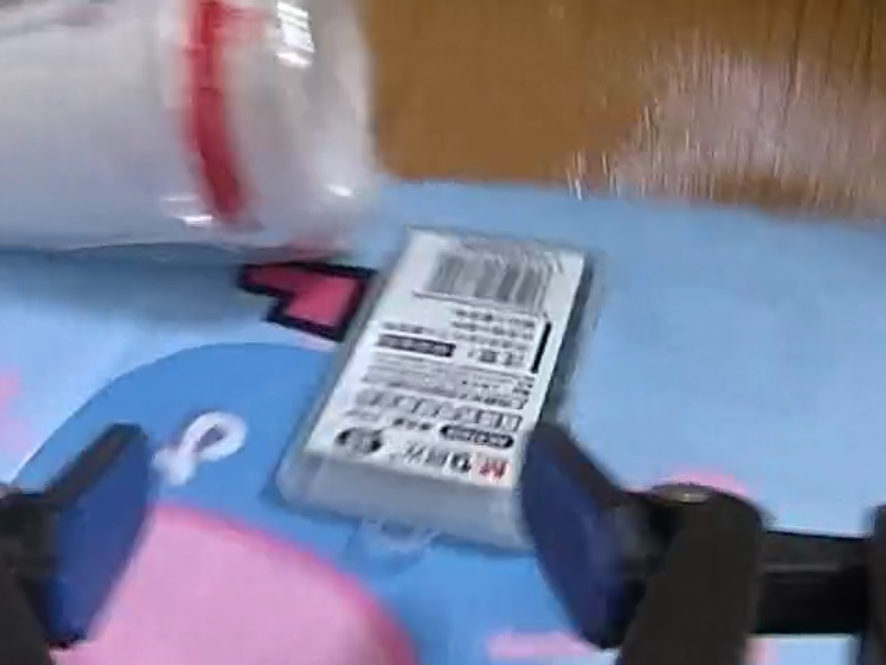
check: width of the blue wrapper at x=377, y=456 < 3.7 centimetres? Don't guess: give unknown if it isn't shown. unknown
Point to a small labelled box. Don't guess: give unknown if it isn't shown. x=448, y=386
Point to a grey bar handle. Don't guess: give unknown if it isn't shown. unknown
